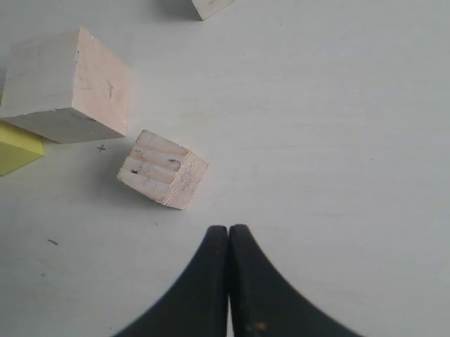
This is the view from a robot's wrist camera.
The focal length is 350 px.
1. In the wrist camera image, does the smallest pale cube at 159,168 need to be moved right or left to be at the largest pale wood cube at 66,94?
left
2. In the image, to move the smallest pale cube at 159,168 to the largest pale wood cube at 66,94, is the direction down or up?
up
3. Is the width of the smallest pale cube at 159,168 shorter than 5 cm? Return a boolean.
false
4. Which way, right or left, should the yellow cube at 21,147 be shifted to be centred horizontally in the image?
right
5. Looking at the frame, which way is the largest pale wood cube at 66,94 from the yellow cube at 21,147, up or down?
up
